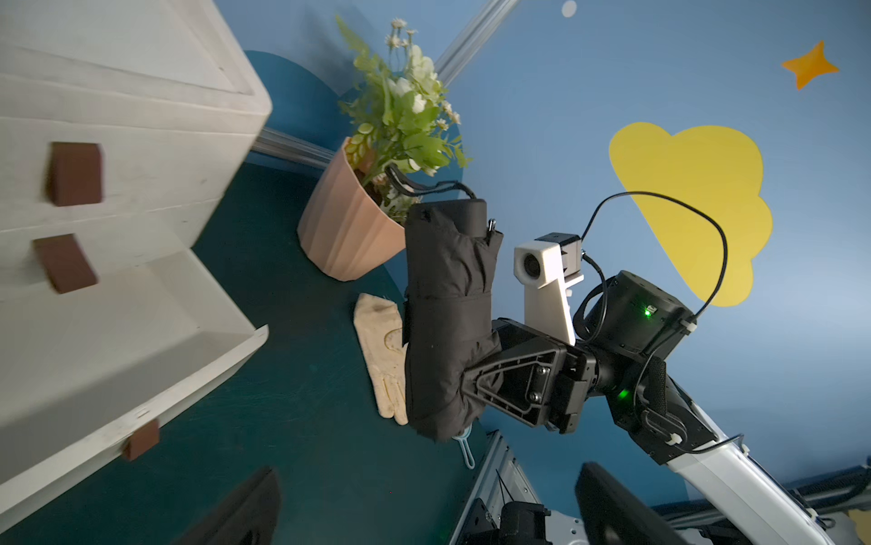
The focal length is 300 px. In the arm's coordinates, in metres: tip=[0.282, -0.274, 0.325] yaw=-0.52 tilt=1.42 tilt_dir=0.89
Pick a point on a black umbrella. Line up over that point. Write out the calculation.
Black umbrella: at (452, 241)
Going straight down, the gripper lands: below the picture
Offset right in the picture ≈ 0.012 m
Offset up in the picture ≈ 0.127 m
Picture right, in the arm's axes = (cos(yaw), sin(yaw)) = (cos(-0.52), sin(-0.52)) = (0.868, -0.497)
Picture up, in the arm's axes = (-sin(yaw), cos(yaw)) = (0.497, 0.868)
Move = offset right × picture right + offset up × picture up = 0.012 × (0.868, -0.497) + 0.127 × (0.497, 0.868) = (0.074, 0.104) m
New position = tip + move = (0.282, -0.274) + (0.074, 0.104) = (0.356, -0.170) m
Distance to move = √(0.074² + 0.104²) = 0.128 m
Already lined up (within 0.02 m)? 0.128 ≥ 0.02, so no
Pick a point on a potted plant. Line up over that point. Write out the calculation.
Potted plant: at (352, 233)
Going straight down, the gripper lands: below the picture
Offset right in the picture ≈ 0.020 m
Offset up in the picture ≈ 0.387 m
Picture right, in the arm's axes = (cos(yaw), sin(yaw)) = (cos(-0.52), sin(-0.52)) = (0.868, -0.497)
Picture up, in the arm's axes = (-sin(yaw), cos(yaw)) = (0.497, 0.868)
Move = offset right × picture right + offset up × picture up = 0.020 × (0.868, -0.497) + 0.387 × (0.497, 0.868) = (0.210, 0.326) m
New position = tip + move = (0.282, -0.274) + (0.210, 0.326) = (0.492, 0.052) m
Distance to move = √(0.210² + 0.326²) = 0.388 m
Already lined up (within 0.02 m)? 0.388 ≥ 0.02, so no
